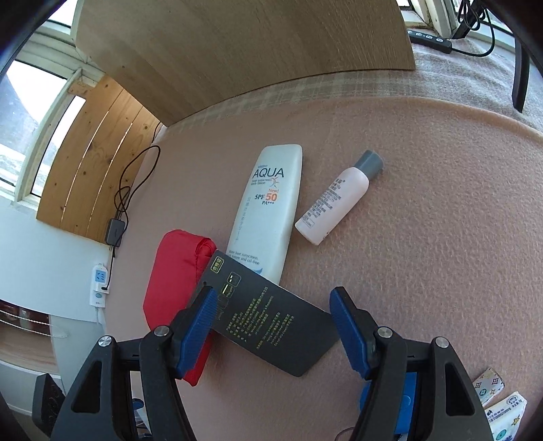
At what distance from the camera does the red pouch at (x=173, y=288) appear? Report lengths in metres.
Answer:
0.160 m, roughly.
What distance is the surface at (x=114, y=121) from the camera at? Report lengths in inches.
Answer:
I'd estimate 15.5 in.
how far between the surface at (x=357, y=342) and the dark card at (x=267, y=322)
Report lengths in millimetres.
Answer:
That's roughly 68 mm.
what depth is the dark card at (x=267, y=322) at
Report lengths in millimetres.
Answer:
It's about 128 mm away.
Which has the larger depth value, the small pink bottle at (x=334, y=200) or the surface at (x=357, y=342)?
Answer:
It's the small pink bottle at (x=334, y=200).
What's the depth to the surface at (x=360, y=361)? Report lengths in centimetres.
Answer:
6.6 cm.
